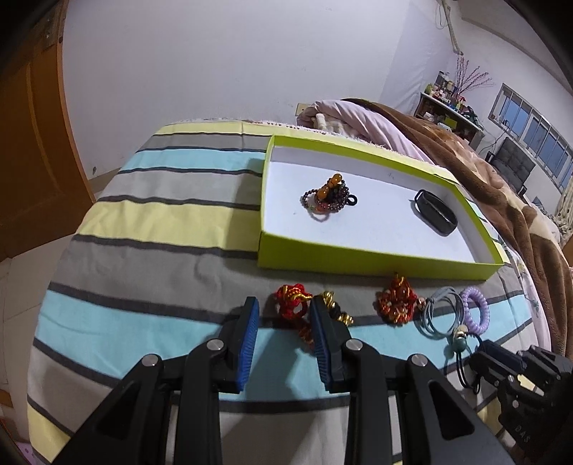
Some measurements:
From where the camera is, is the spot at pixel (234,315) the more distant one compared to the spot at pixel (119,194)?

Nope.

What distance separates the spot at pixel (294,362) from the camera in centimeters? Round it. Reply in plain English.

Looking through the camera, the spot at pixel (294,362) is about 11 cm away.

Is the spot at pixel (191,406) farther from the camera than the spot at pixel (288,84), or is it the other way around? Reply in plain English.

Comparing how far the spot at pixel (191,406) and the spot at pixel (288,84) are from the camera, the farther is the spot at pixel (288,84).

is the camera less than 20 cm away from the spot at pixel (203,301)

Yep.

depth from camera for the spot at pixel (276,341)
Give it in centimeters. Round it. Reply in plain English.

The z-distance from the camera to the spot at pixel (276,341) is 12 cm.

How much is the distance from the spot at pixel (203,301) to the spot at pixel (288,84) in centimeters? Round it. Reply in plain English.

Going straight from the spot at pixel (203,301) to the spot at pixel (288,84) covers 132 cm.

If I drew a straight line from the spot at pixel (191,406) to the spot at pixel (119,194), how long would it be in centimeters? Round it. Reply in plain English.

The straight-line distance between the spot at pixel (191,406) and the spot at pixel (119,194) is 20 cm.

